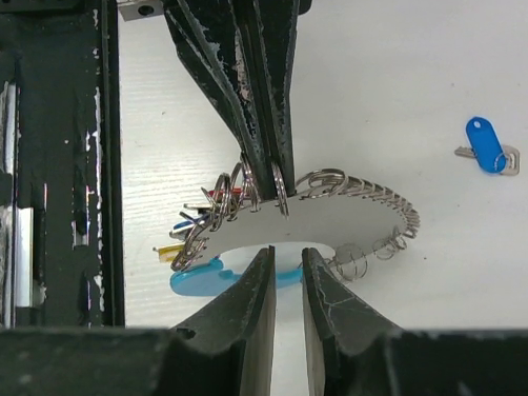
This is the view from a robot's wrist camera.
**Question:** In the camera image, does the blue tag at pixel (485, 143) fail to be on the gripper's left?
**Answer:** Yes.

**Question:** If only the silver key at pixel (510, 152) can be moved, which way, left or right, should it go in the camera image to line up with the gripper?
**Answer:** Left.

